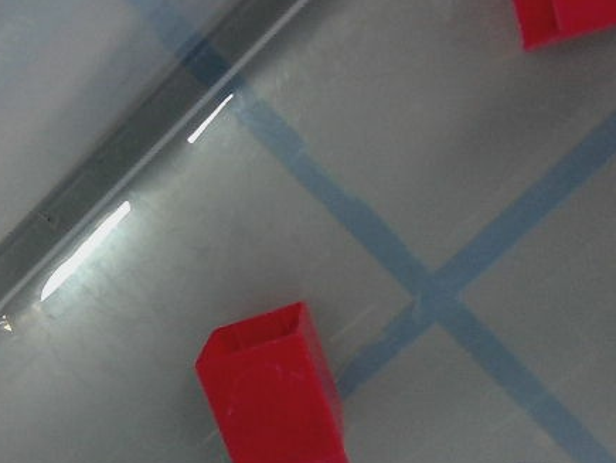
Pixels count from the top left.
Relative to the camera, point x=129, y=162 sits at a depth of 20.0 centimetres.
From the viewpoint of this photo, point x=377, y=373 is 20.9 centimetres away.
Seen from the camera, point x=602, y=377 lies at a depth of 20.7 centimetres.
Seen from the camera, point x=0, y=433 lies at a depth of 21.7 centimetres.
